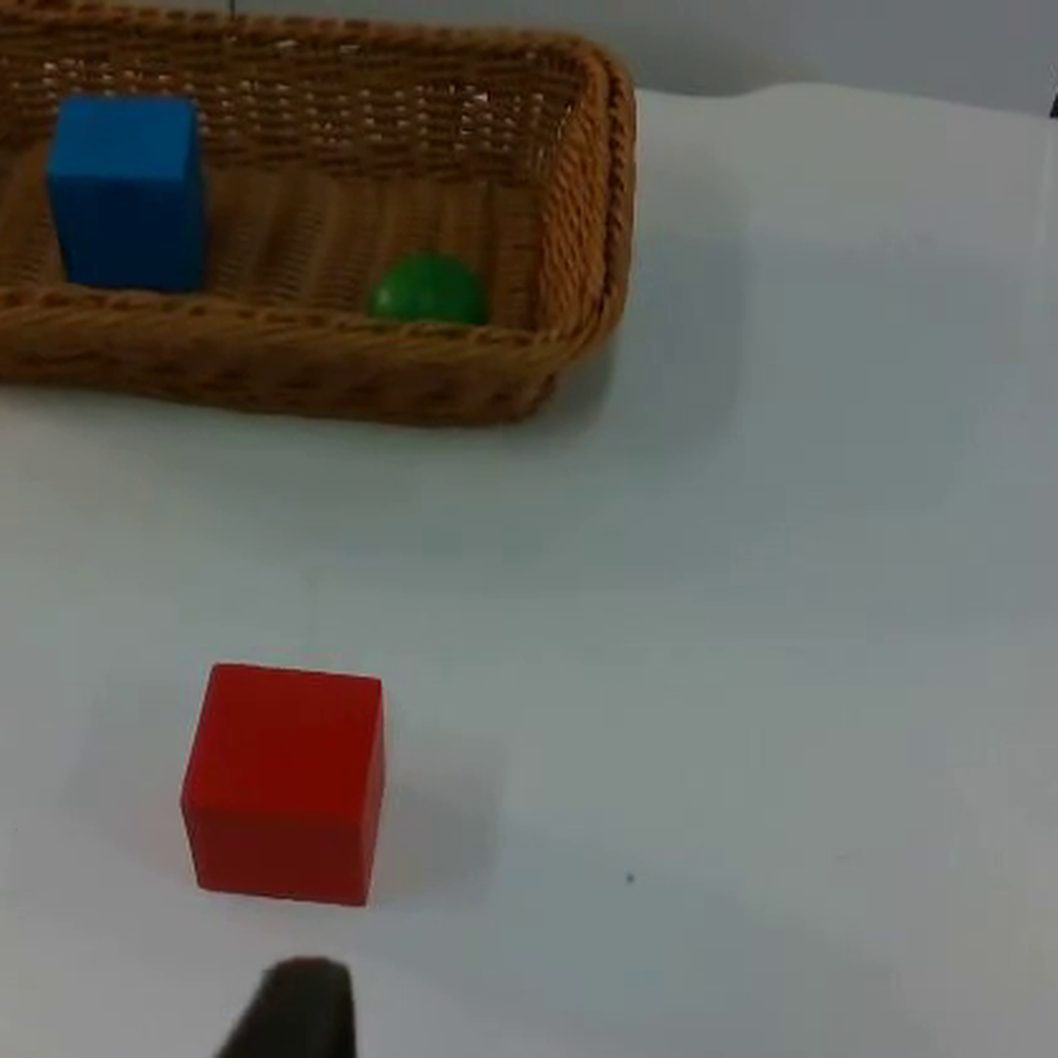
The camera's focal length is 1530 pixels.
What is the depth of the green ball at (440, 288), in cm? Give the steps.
Real size ~ 3.8 cm
Edge pixels: (378, 284), (484, 291)
Size in the image = sqrt((484 - 378)**2 + (291 - 284)**2) = 106 px
Depth = focal length * real size / size in the image = 1530 * 3.8 / 106 = 54.8 cm
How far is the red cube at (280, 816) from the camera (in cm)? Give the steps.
Real size ~ 6.3 cm
Edge pixels: (272, 894), (295, 673)
Size in the image = sqrt((295 - 272)**2 + (894 - 673)**2) = 222 px
Depth = focal length * real size / size in the image = 1530 * 6.3 / 222 = 43.4 cm
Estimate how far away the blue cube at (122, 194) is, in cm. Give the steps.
Real size ~ 5.5 cm
Edge pixels: (49, 194), (203, 194)
Size in the image = 203 - 49 = 154 px
Depth = focal length * real size / size in the image = 1530 * 5.5 / 154 = 54.6 cm
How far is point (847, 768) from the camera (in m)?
0.474
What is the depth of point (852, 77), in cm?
71.6
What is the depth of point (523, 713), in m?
0.487
